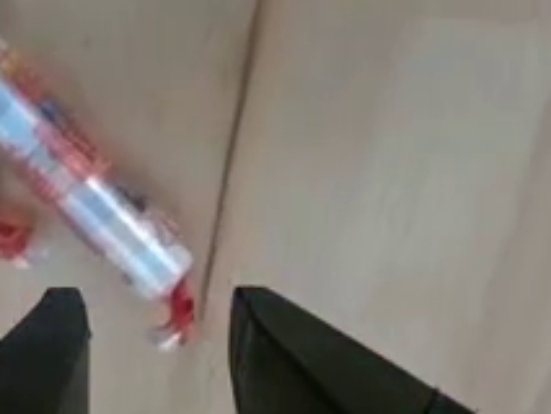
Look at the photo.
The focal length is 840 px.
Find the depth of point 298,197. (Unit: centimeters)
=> 15.1 centimeters.
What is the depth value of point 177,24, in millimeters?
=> 137 millimeters.
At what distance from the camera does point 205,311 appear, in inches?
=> 6.2 inches.
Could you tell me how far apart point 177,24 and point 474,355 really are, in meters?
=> 0.083 meters.
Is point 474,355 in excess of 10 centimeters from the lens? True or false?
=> True.
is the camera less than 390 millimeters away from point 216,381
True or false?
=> True.
